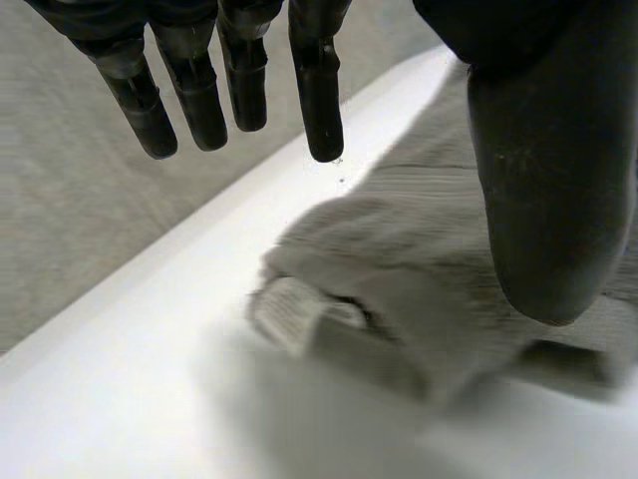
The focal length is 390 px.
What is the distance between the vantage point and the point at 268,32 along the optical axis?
0.706 m

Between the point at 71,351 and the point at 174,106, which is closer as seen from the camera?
the point at 71,351

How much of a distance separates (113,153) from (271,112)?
0.283 m

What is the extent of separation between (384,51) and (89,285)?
0.757 meters

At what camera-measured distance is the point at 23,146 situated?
509mm

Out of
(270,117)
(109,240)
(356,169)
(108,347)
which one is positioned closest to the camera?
(108,347)

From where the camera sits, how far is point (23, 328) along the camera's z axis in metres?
0.520

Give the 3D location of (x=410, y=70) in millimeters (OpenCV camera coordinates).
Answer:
(184, -351, 792)

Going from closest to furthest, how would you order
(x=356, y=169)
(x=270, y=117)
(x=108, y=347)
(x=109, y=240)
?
(x=108, y=347)
(x=356, y=169)
(x=109, y=240)
(x=270, y=117)

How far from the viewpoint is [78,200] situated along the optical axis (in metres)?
0.549

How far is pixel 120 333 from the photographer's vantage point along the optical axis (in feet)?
1.279

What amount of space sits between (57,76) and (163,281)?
333 millimetres

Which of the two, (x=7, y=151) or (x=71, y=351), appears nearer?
(x=71, y=351)

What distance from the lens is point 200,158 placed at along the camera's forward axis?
64.8cm

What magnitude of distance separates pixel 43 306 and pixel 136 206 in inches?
7.30

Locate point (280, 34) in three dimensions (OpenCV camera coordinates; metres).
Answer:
(-0.073, -0.386, 0.720)

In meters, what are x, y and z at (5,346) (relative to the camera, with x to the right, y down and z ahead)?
(-0.412, 0.136, 0.509)

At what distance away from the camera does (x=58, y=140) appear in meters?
0.530

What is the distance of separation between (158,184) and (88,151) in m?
0.103

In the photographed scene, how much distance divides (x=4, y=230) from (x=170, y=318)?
316mm

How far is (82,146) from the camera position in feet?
1.795

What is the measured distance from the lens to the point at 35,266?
0.524 m

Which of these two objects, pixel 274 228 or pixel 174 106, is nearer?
pixel 274 228
